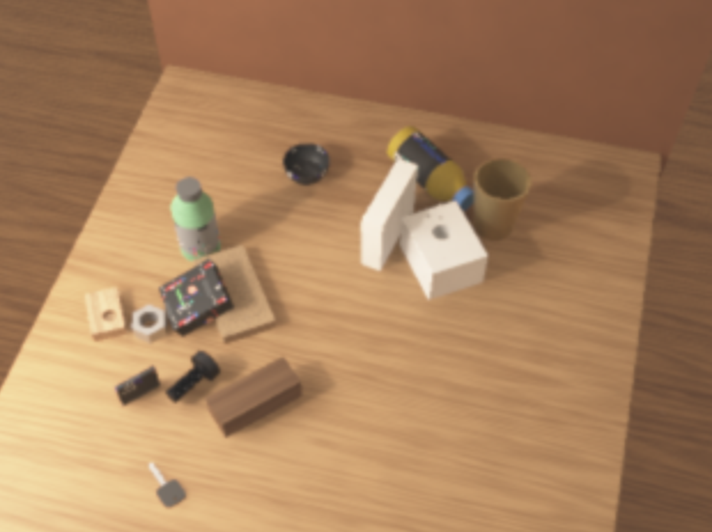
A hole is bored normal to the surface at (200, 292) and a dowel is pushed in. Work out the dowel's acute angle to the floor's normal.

Approx. 21 degrees.

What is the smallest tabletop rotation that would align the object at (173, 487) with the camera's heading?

Approx. 37 degrees.

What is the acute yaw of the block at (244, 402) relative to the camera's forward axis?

Approx. 56 degrees.

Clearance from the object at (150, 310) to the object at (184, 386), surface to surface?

Approx. 5.8 cm.

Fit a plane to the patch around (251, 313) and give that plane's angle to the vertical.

Approx. 89 degrees.

